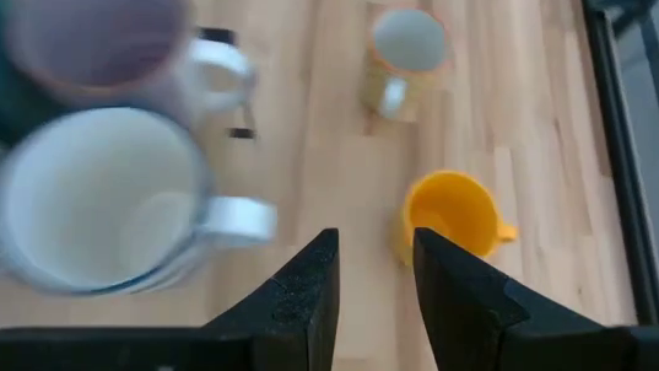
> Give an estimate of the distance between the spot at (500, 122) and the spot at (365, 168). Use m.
0.191
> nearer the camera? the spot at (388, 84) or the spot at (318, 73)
spot at (388, 84)
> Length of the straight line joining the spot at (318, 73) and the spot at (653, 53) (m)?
1.935
